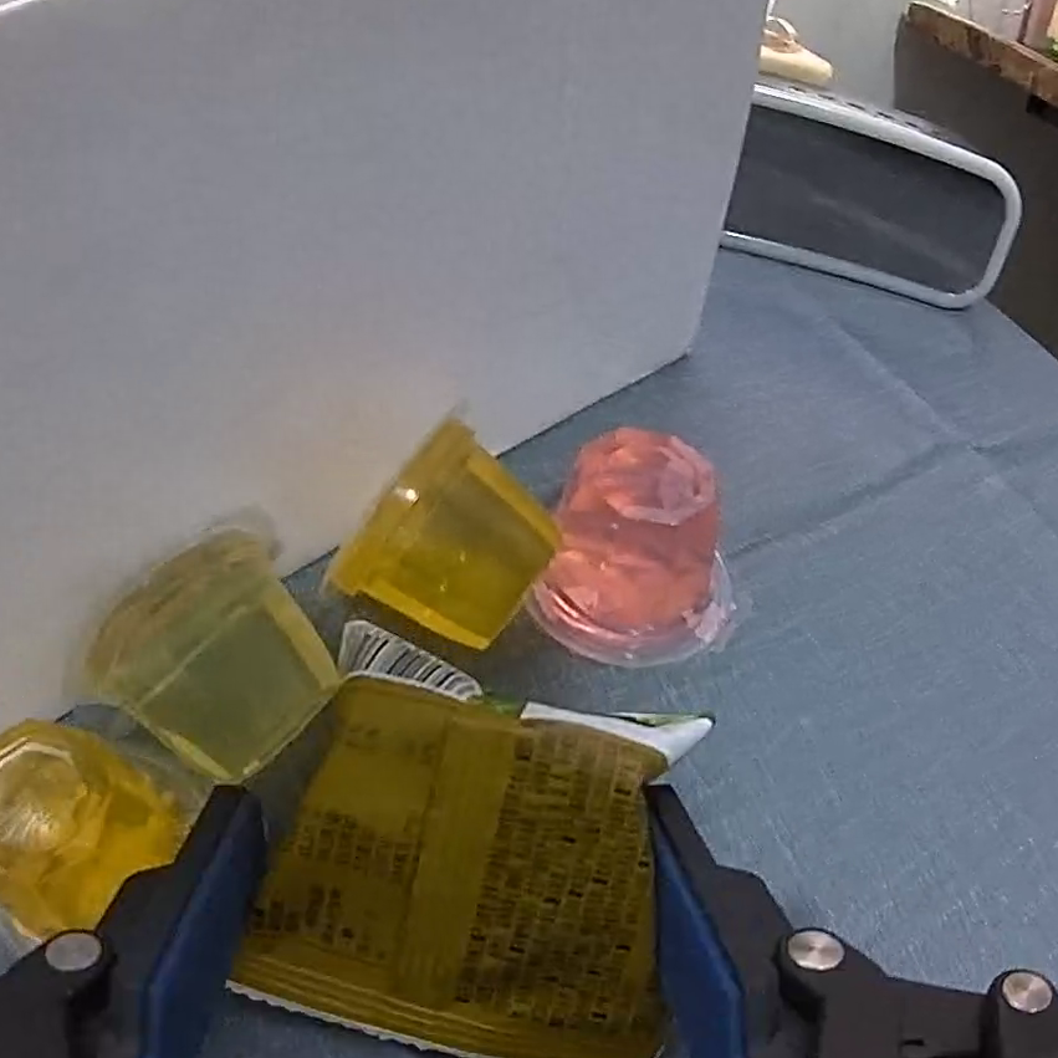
will need to grip the jelly cup @ [456, 542], how wide is it
(a) 3.2 centimetres
(b) 1.5 centimetres
Answer:
a
What depth would a depth sensor at the camera report for the yellow packet @ [456, 890]?
(a) 10.3 centimetres
(b) 1.6 centimetres
(c) 2.9 centimetres
(d) 5.5 centimetres
Answer:
a
